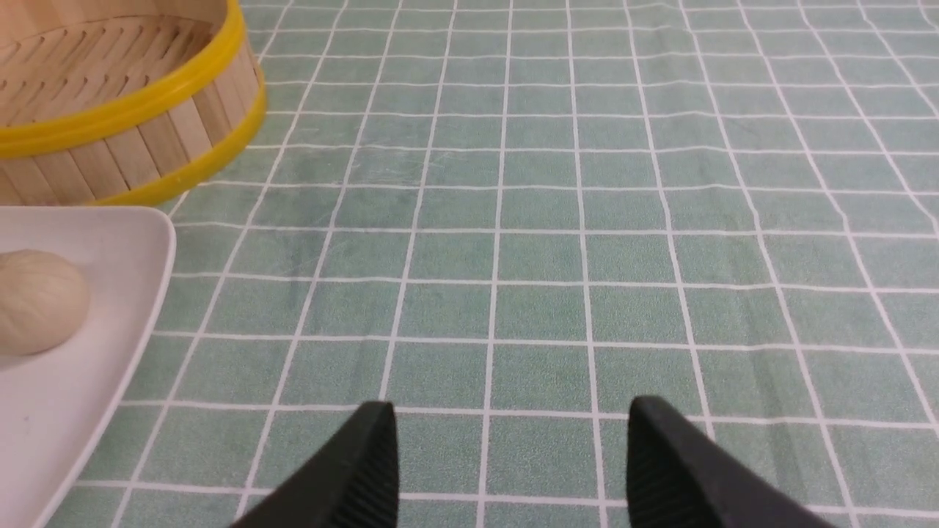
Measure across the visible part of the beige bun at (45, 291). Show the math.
Actual size ≈ 4.7 cm
Edges: (45, 251), (45, 351)
Apparent size = 351 − 251 = 100 px
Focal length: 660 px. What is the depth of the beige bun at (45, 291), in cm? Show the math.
Depth = focal length × actual size ÷ apparent size = 660 × 4.7 ÷ 100 = 31.0 cm
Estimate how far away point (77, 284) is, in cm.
31.7
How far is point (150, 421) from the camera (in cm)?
29.5
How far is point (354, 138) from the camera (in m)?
0.439
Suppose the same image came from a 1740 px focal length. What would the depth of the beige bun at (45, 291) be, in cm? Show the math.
Depth = focal length × actual size ÷ apparent size = 1740 × 4.7 ÷ 100 = 81.8 cm
